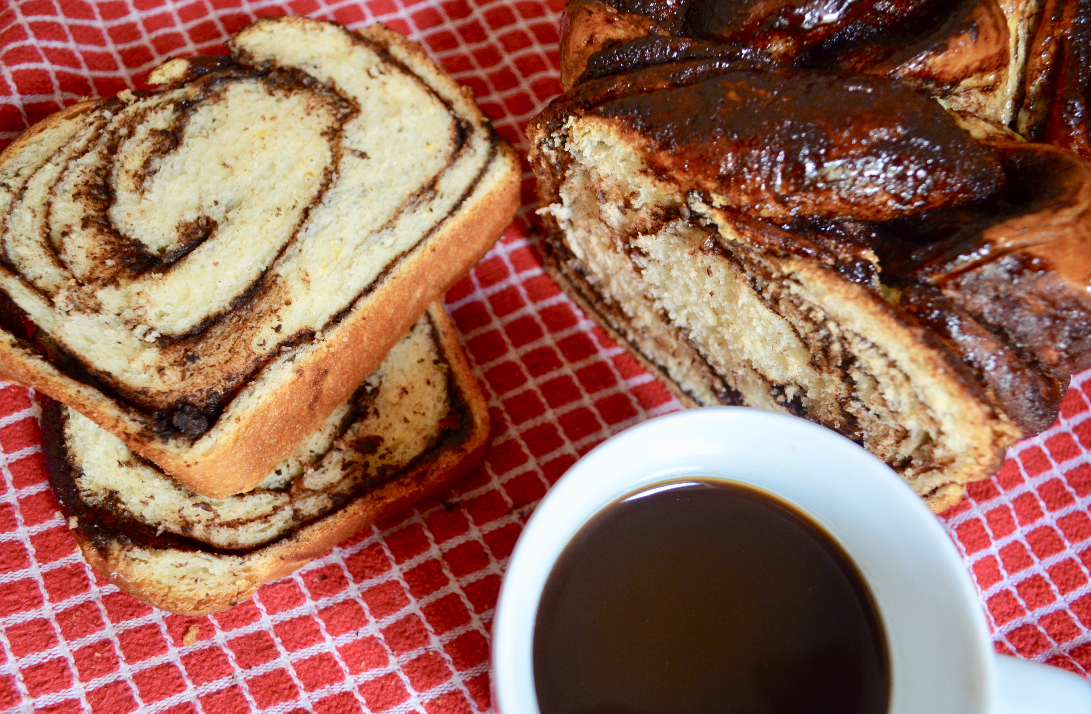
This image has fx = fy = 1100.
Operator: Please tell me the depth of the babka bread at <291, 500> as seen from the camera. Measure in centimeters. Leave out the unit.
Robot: 24.3
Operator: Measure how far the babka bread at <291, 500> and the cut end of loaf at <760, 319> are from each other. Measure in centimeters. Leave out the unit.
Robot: 10.9
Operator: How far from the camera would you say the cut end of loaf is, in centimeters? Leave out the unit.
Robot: 22.4
